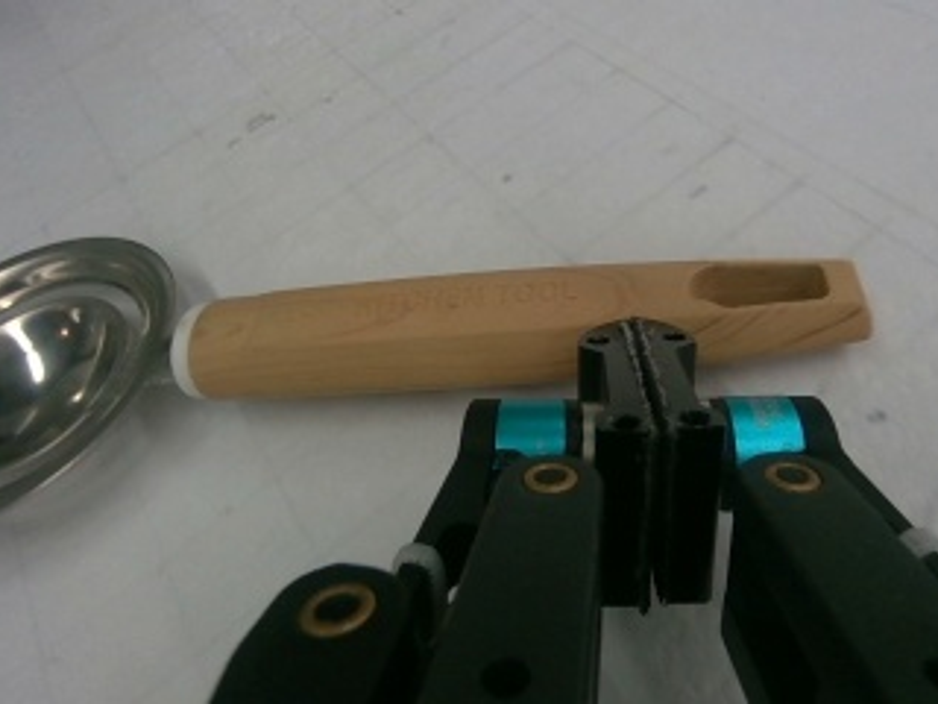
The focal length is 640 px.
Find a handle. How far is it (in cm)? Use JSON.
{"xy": [517, 321], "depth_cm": 9.5}
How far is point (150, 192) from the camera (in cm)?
17.2
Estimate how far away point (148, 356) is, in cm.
12.8
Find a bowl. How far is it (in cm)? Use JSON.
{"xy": [33, 365], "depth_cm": 13.5}
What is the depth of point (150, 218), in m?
0.166
